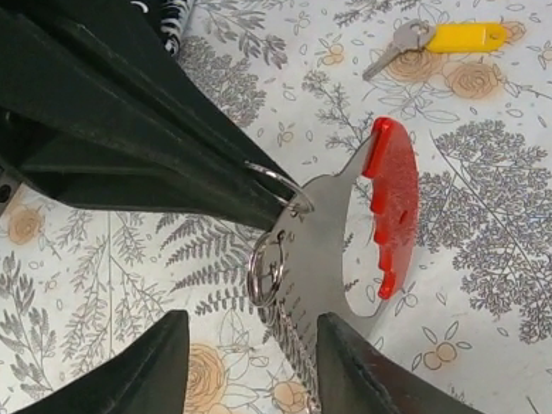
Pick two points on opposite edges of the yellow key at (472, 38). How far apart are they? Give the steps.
True size ≈ 4.2 cm
Endpoints: (432, 38), (506, 38)
Size in the image = 506 - 432 = 74 px
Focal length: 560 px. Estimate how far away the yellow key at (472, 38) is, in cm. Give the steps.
Depth = focal length · true size / size in the image = 560 · 4.2 / 74 = 31.8 cm
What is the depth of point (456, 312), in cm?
27.5
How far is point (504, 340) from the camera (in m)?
0.263
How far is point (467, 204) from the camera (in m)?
0.295
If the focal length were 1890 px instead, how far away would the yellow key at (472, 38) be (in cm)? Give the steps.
Depth = focal length · true size / size in the image = 1890 · 4.2 / 74 = 107.3 cm
